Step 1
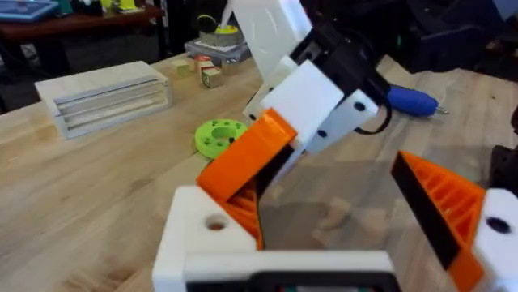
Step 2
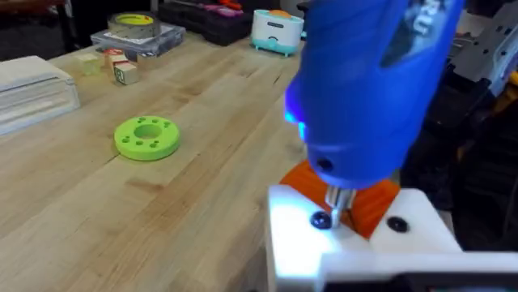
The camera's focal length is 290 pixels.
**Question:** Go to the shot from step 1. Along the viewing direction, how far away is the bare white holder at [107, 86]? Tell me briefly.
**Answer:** Approximately 19.1 inches.

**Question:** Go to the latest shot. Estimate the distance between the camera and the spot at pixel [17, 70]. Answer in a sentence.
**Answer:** I'd estimate 17.3 inches.

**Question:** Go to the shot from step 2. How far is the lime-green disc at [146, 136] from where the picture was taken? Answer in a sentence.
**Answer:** The lime-green disc at [146, 136] sits about 17.3 inches away.

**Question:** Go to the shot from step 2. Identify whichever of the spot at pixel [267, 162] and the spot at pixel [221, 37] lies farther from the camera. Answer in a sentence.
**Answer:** The spot at pixel [221, 37] is more distant.

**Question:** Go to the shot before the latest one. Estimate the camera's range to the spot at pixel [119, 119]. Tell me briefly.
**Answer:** 19.3 inches from the camera.

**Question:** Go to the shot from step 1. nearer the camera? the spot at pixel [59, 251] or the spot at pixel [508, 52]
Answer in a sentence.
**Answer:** The spot at pixel [59, 251] is the nearer one.

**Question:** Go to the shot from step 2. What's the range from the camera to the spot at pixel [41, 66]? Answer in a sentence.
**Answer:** That's 18.2 inches.

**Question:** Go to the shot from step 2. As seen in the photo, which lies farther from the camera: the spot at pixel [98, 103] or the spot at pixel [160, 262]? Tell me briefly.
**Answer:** the spot at pixel [98, 103]

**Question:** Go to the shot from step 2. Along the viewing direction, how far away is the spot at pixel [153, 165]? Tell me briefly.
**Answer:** 15.7 inches or so.

